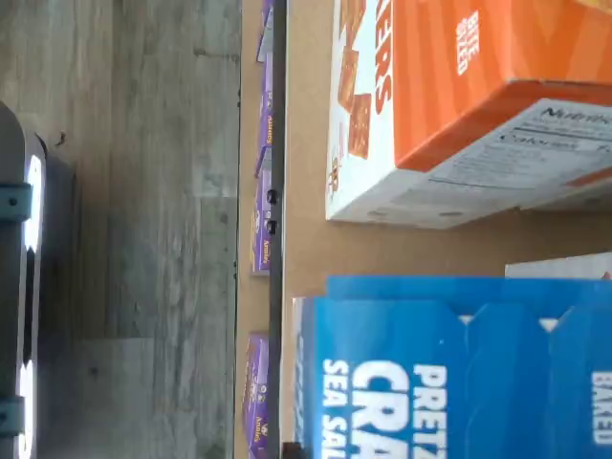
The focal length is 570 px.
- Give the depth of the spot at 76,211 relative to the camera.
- 39.3in
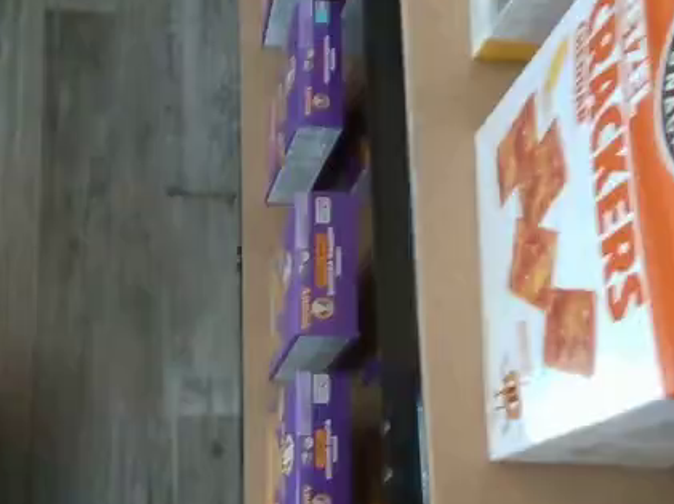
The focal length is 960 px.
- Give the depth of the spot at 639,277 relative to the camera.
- 10.3in
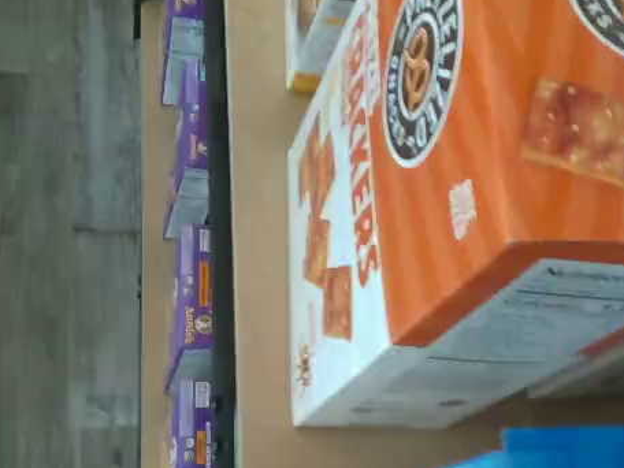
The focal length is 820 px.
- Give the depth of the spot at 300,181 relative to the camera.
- 14.8in
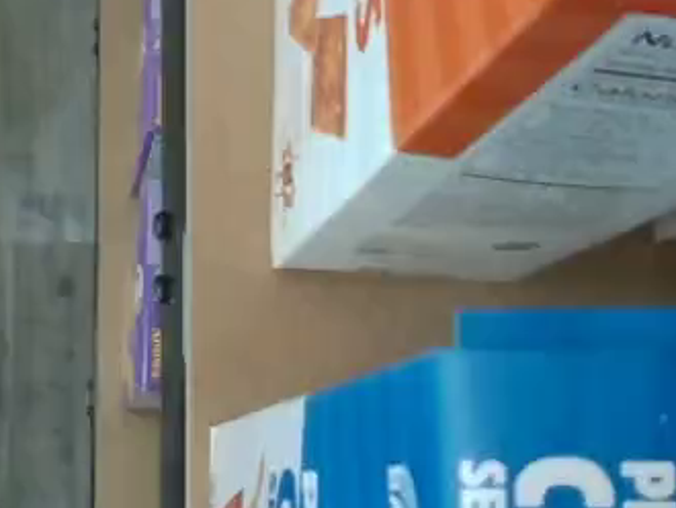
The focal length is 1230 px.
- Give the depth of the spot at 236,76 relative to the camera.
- 14.0in
